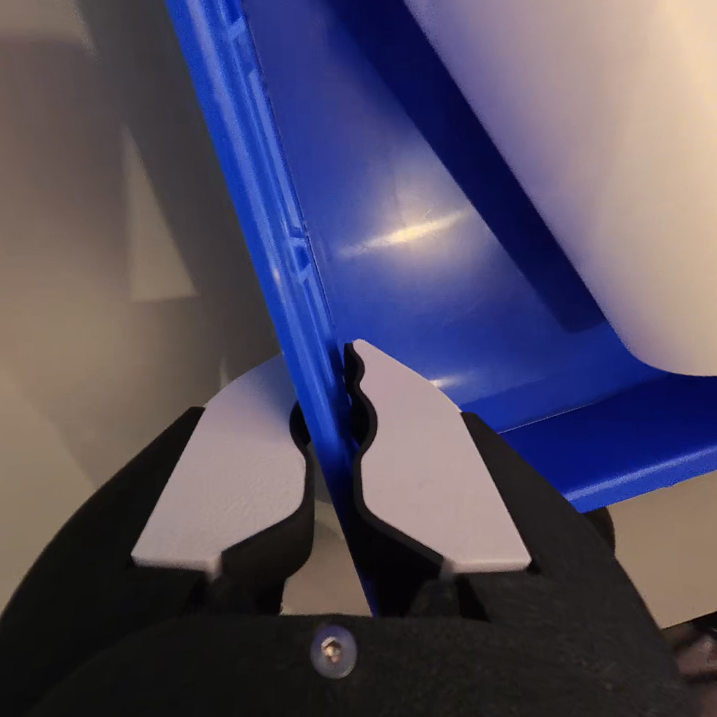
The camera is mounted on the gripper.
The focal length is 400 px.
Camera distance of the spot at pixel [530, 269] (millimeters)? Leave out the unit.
181
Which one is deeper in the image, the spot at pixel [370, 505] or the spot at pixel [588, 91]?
spot at pixel [588, 91]
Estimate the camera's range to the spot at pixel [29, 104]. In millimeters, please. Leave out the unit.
130
